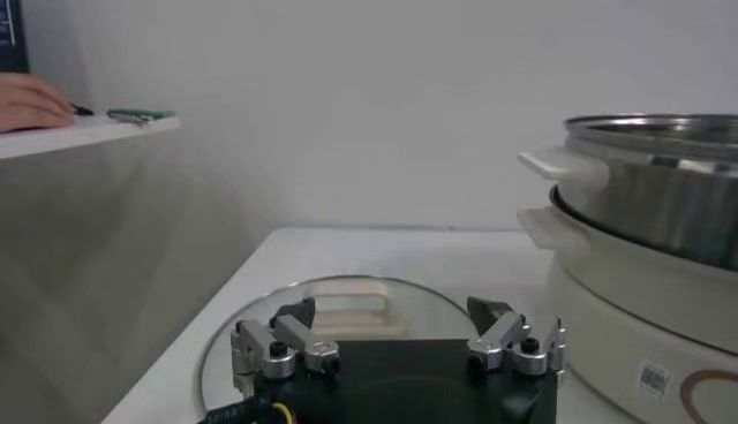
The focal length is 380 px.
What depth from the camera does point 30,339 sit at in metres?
0.864

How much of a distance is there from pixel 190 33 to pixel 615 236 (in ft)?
2.196

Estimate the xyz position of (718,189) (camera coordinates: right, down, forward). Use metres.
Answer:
(0.200, -0.015, 0.216)

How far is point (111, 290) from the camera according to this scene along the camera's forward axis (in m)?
0.803

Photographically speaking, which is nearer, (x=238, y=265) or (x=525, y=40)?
(x=525, y=40)

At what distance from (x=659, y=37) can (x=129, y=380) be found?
1.243 metres

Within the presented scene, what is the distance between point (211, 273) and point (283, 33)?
1.570 ft

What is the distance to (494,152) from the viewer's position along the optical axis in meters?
0.646

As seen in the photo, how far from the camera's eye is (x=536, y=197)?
664 mm

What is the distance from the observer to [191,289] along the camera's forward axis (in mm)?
786

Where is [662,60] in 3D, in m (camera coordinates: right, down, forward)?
(0.446, -0.238, 0.576)

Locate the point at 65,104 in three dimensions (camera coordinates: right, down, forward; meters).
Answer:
(-0.367, -0.133, 0.447)

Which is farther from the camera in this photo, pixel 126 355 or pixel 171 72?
pixel 126 355

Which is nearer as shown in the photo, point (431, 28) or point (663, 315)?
point (663, 315)

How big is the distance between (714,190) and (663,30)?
1.620ft

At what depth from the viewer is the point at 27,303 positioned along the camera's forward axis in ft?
2.725

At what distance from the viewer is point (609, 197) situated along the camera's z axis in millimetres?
274

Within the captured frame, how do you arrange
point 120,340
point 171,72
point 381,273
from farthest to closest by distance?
point 120,340 > point 171,72 > point 381,273

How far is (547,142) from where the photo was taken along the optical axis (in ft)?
2.075

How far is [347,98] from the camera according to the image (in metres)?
0.636

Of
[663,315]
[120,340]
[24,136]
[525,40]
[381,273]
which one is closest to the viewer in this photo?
[663,315]

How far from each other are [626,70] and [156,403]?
748mm
